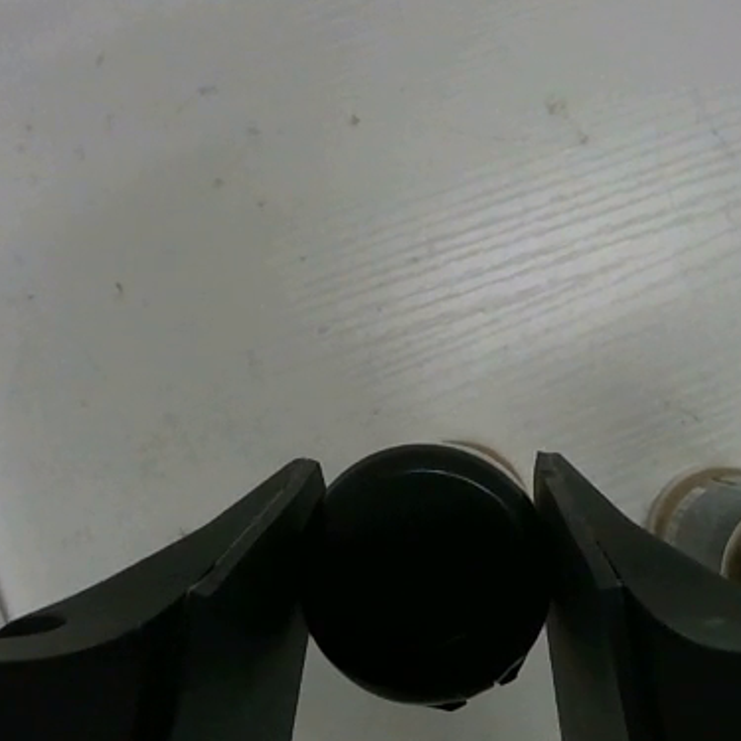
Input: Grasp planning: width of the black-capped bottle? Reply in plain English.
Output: Something like 3.7cm.
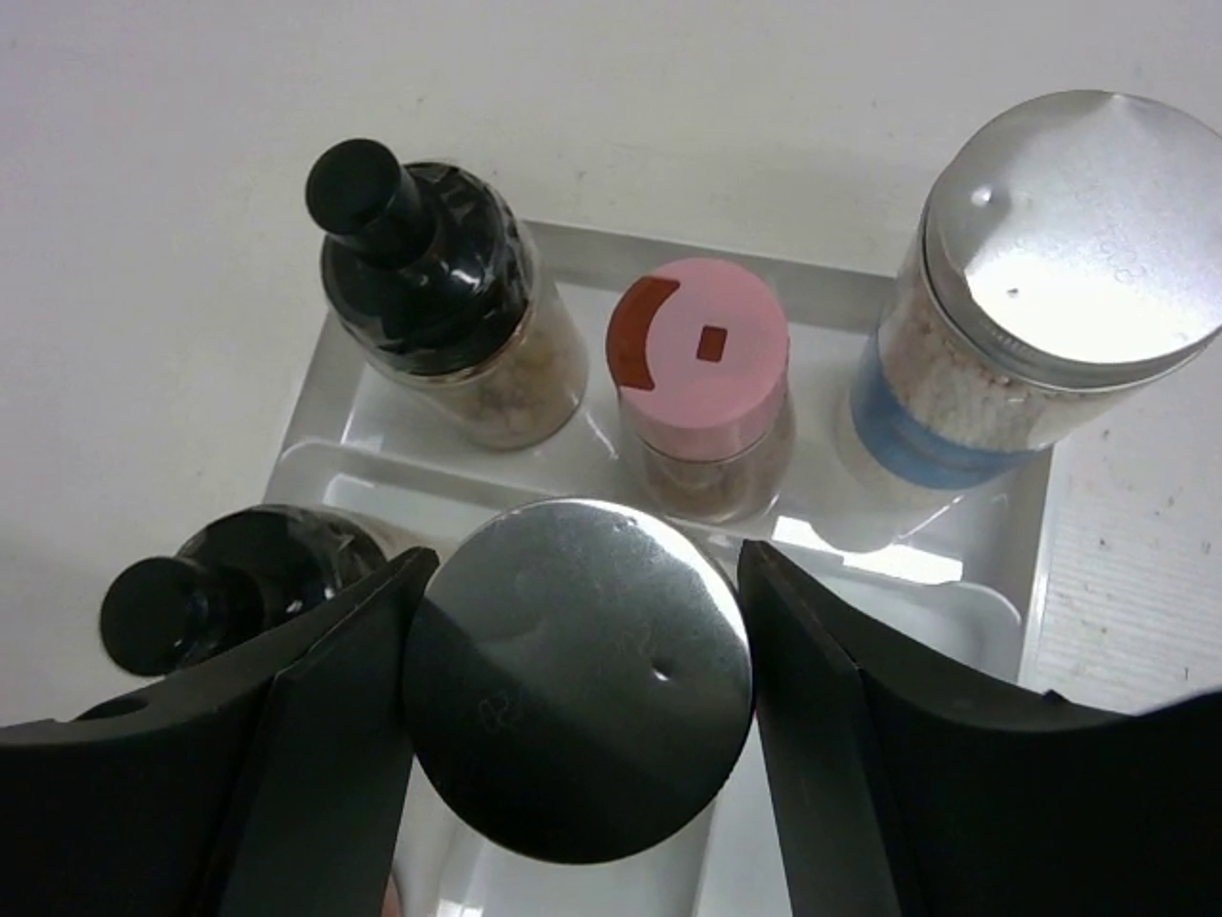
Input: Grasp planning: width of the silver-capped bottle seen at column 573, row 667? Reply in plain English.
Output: Something like 5.4cm.
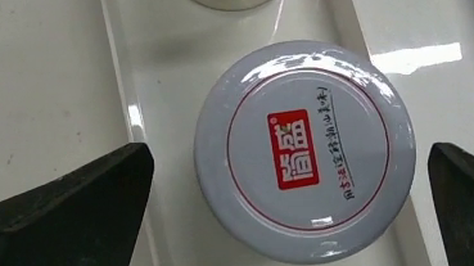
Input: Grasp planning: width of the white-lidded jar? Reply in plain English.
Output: Something like 6.0cm.
